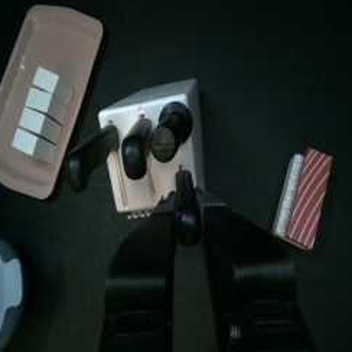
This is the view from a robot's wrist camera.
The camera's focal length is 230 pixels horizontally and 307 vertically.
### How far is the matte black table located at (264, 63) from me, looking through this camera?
27.5 cm

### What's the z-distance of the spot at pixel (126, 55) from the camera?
31.7 cm

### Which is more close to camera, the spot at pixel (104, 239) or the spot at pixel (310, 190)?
the spot at pixel (310, 190)

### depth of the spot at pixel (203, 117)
28.1 cm

